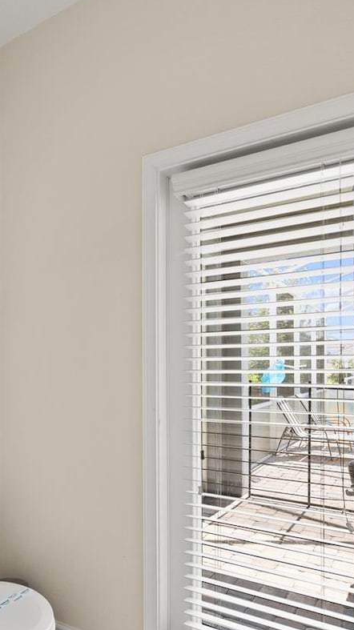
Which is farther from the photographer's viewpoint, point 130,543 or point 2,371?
point 2,371

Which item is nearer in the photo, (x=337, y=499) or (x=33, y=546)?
(x=337, y=499)

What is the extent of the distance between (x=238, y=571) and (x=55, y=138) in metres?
1.87

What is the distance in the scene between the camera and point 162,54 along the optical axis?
182cm

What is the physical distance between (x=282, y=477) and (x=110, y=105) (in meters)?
1.54

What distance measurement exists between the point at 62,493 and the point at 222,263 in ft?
3.80

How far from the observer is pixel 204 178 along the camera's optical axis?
5.53 ft

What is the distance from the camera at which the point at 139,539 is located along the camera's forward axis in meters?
1.70

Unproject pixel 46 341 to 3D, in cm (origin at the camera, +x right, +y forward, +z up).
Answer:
(-57, 204, -12)

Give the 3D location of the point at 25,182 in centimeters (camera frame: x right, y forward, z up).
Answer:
(-70, 219, 60)

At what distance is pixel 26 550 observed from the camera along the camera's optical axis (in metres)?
2.01

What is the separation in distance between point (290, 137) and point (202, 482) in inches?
47.0

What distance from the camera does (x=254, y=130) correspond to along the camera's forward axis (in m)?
1.59

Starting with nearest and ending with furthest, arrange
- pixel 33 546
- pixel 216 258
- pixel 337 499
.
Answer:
pixel 337 499, pixel 216 258, pixel 33 546

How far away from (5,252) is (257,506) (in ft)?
5.23

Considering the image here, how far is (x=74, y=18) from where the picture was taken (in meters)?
2.09

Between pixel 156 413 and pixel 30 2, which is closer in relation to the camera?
pixel 156 413

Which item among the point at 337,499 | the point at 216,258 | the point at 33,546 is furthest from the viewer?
the point at 33,546

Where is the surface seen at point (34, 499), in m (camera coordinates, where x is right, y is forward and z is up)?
(-0.64, 2.02, -0.83)

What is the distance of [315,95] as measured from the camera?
4.98ft

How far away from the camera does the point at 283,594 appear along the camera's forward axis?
146 centimetres

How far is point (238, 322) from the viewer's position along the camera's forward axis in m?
1.62

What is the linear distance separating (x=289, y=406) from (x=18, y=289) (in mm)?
1333
